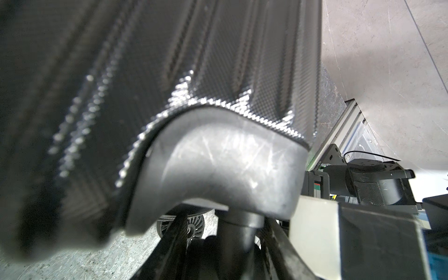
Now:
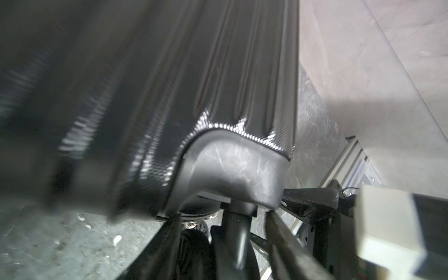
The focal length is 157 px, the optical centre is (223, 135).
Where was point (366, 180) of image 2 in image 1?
[364, 142]
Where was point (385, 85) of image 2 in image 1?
[390, 39]
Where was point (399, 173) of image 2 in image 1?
[396, 133]
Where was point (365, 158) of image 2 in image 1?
[363, 121]
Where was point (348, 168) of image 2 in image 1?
[346, 132]
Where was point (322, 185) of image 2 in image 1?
[320, 151]
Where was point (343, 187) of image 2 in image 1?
[341, 152]
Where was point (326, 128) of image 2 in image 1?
[325, 92]
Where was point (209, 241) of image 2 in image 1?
moved
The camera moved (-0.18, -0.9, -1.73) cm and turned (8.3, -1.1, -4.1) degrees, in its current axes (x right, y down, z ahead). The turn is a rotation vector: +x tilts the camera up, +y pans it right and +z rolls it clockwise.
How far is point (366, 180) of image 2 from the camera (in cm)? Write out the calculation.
Same point in image 1: (364, 142)
Lens distortion: small
With the camera's turn undone = (364, 142) rotated by (-8.3, 1.1, 4.1) degrees = (371, 176)
Disparity in x = 371 - 366 = 5 px, too small to triangulate
Estimated depth: about 50.9 cm
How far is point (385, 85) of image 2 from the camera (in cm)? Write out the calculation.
Same point in image 1: (390, 39)
Lens distortion: small, but non-square pixels can throw off triangulation
Estimated depth: about 43.5 cm
